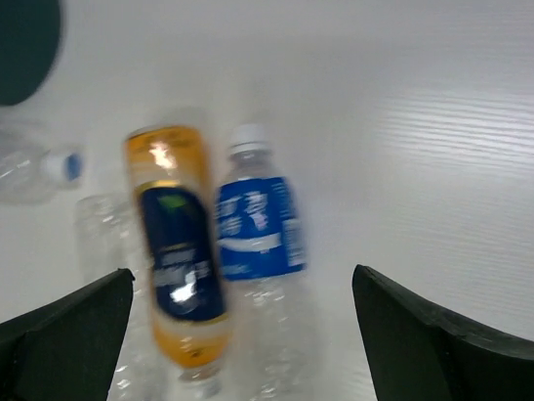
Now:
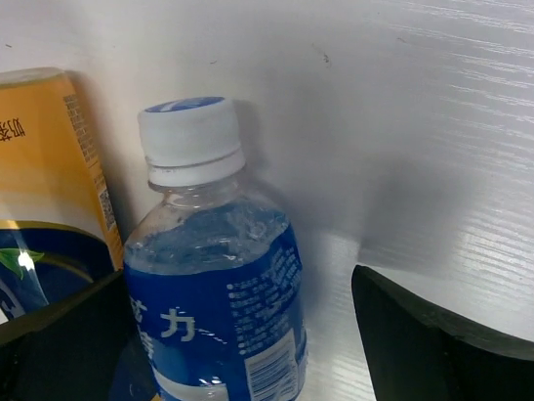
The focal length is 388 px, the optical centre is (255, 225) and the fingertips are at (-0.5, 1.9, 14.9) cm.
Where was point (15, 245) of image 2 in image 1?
[172, 196]
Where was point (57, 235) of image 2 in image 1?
[190, 197]
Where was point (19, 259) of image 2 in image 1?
[171, 204]
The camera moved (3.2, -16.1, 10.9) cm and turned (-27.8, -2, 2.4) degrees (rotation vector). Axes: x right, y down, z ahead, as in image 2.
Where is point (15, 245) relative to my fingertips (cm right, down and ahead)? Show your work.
In image 1: (172, 196)
Lens distortion: small
Corrected for the turn = (172, 196) rotated by (27.8, 2, -2.4) degrees = (167, -13)
Parallax in y = -13 - 245 = -258 px
Pixels from centre = -13 - 225 = -238 px
Depth = (focal length * move down - pixels from centre * move ahead) / parallax = (388 * (-16.1) - (-238) * 10.9) / (-258) = (-6246.8 - (-2594.2)) / (-258) = -3652.6 / (-258) = 14.2 cm
Right of the camera = (x - centre x) * depth / focal length = (15 - 255) * 14.2 / 388 = -8.8 cm
Down from the camera = (y - centre y) * depth / focal length = (245 - 225) * 14.2 / 388 = 0.7 cm
From the fingertips = (right, down, depth) - fingertips = (-8.8, 0.7, 14.2) - (-0.5, 1.9, 14.9) = (-8.3, -1.2, -0.7) cm
Between the fingers? no
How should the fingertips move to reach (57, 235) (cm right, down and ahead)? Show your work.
In image 1: (190, 197)
Lens distortion: small
Corrected for the turn = (190, 197) rotated by (27.8, 2, -2.4) degrees = (188, -13)
Parallax in y = -13 - 235 = -248 px
Pixels from centre = -13 - 225 = -238 px
Depth = (focal length * move down - pixels from centre * move ahead) / parallax = (388 * (-16.1) - (-238) * 10.9) / (-248) = (-6246.8 - (-2594.2)) / (-248) = -3652.6 / (-248) = 14.7 cm
Right of the camera = (x - centre x) * depth / focal length = (57 - 255) * 14.7 / 388 = -7.5 cm
Down from the camera = (y - centre y) * depth / focal length = (235 - 225) * 14.7 / 388 = 0.4 cm
From the fingertips = (right, down, depth) - fingertips = (-7.5, 0.4, 14.7) - (-0.5, 1.9, 14.9) = (-7.0, -1.5, -0.2) cm
Between the fingers? no
